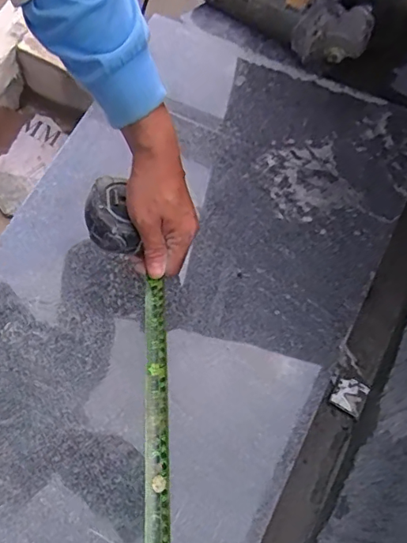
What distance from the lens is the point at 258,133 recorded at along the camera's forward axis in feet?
2.308

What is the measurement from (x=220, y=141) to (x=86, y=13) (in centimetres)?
31.4

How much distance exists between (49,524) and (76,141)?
48.3 centimetres

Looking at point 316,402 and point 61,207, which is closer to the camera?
point 316,402

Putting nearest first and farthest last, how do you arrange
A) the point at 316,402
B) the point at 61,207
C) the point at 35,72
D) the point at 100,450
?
the point at 100,450
the point at 316,402
the point at 61,207
the point at 35,72

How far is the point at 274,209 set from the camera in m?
0.653

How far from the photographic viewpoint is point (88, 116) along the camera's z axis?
2.228 feet

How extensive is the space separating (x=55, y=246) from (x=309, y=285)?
0.313 metres

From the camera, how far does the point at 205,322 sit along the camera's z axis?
569mm

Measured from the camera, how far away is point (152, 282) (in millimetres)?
489

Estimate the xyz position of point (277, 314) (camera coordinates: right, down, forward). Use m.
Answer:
(0.082, 0.057, 0.583)

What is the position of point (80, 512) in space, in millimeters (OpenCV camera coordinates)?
(-128, 251, 454)

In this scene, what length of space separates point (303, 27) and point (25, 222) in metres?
0.474

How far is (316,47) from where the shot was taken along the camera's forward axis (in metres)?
0.775

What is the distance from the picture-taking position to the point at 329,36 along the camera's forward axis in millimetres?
787

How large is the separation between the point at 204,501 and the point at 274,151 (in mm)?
459

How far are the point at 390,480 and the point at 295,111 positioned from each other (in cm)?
49.7

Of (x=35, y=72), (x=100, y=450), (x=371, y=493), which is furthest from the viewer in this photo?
(x=35, y=72)

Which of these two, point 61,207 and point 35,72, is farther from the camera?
point 35,72

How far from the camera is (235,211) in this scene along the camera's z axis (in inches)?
25.51

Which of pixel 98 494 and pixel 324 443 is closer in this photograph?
pixel 98 494

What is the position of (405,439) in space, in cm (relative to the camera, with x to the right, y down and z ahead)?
(17.4, 15.2, 43.3)

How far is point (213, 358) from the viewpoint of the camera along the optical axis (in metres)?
0.548
